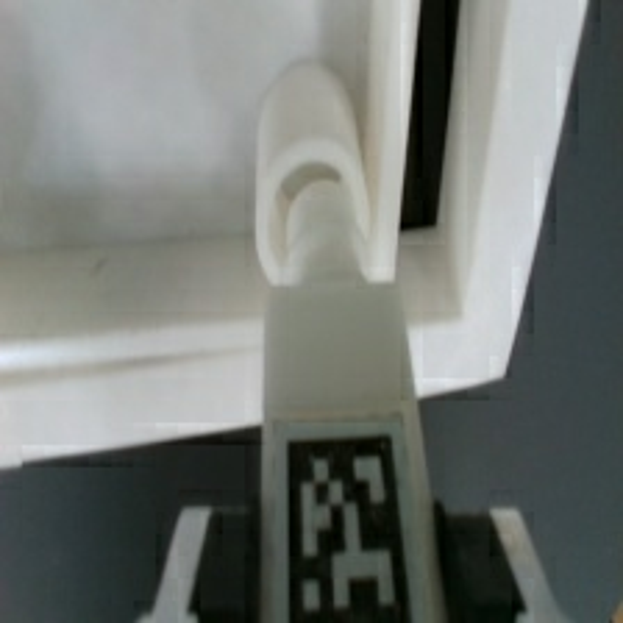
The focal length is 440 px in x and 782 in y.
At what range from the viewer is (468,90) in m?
0.129

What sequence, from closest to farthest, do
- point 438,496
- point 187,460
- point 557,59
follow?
1. point 557,59
2. point 187,460
3. point 438,496

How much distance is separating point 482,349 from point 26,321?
0.149 m

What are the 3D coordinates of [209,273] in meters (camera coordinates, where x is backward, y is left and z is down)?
(-0.148, 0.036, -0.006)

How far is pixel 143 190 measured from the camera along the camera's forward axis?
146 millimetres

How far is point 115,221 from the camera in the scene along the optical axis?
0.150m

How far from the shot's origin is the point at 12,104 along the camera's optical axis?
5.18 inches

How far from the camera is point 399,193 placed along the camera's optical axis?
0.128 metres

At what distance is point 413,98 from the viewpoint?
0.146 meters

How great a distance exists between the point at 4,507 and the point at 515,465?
25.0 cm

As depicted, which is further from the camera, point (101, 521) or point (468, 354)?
point (101, 521)

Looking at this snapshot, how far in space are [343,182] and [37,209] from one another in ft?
0.332

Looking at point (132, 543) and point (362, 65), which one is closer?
point (362, 65)

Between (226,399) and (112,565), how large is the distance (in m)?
0.123

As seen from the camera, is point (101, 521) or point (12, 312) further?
point (101, 521)

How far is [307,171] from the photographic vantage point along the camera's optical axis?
13.1cm

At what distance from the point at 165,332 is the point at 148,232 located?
0.086 ft

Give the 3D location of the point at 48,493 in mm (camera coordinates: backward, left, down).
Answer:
(-203, 123, 48)

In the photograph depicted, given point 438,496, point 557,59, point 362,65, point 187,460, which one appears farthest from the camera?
point 438,496

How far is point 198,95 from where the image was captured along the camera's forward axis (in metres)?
0.136

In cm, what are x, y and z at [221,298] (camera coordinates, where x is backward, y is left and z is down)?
(-14.3, 3.1, -0.1)

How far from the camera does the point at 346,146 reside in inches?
4.84

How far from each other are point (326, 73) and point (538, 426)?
0.155 meters
